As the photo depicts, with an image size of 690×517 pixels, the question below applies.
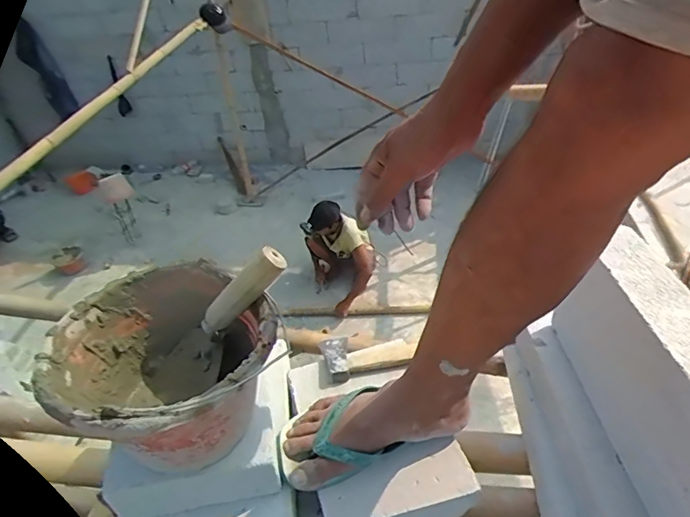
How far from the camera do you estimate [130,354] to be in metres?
0.620

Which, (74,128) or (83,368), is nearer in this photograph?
(83,368)

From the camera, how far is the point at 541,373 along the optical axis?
2.506 ft

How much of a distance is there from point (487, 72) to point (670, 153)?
0.162 m

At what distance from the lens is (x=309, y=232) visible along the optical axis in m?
2.870

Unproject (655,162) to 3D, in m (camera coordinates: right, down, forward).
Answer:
(0.220, -0.068, 0.346)

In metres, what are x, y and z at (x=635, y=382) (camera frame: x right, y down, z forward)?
(0.361, 0.155, 0.607)

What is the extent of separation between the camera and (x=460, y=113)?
17.45 inches

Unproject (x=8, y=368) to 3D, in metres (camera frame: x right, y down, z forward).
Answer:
(-1.585, 0.517, 2.298)

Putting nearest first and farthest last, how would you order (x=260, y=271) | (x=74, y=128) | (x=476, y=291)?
(x=476, y=291), (x=260, y=271), (x=74, y=128)

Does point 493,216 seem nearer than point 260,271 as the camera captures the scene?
Yes

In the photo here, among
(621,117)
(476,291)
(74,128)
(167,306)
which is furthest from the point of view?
(74,128)

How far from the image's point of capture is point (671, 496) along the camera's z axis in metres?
0.535

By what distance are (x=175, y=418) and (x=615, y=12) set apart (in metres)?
0.472

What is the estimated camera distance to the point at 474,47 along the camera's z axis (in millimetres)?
426

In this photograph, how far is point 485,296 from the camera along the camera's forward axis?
0.468m

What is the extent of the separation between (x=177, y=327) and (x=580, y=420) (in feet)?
1.839

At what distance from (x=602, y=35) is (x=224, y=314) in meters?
0.437

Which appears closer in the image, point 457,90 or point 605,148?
point 605,148

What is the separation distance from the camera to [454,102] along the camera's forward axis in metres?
0.440

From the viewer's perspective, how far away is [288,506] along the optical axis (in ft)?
1.956

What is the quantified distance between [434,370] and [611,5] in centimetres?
40.0

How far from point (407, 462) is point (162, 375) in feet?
1.128
